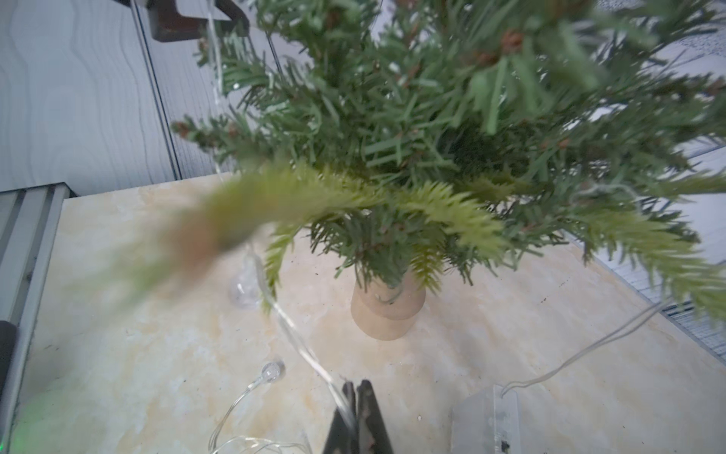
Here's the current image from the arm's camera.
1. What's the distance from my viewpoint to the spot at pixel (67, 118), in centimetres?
30
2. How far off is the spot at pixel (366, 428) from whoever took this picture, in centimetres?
7
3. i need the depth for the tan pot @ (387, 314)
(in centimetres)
26
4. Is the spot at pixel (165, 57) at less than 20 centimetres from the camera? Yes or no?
no
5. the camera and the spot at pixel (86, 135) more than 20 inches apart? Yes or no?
no
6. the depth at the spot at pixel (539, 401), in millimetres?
264
